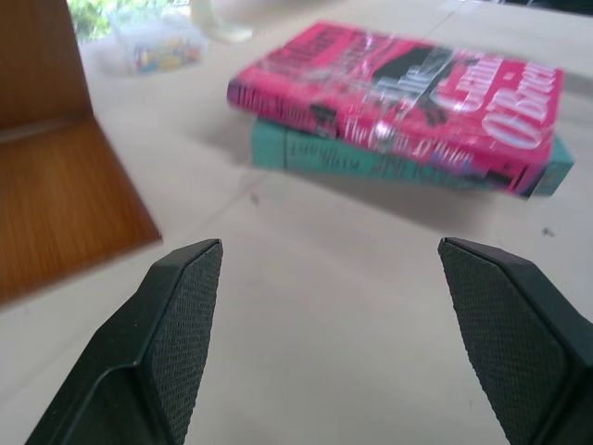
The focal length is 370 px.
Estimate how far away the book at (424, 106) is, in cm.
26.5
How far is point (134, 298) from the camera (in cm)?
6.8
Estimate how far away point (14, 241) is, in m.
0.233
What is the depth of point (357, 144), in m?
0.252
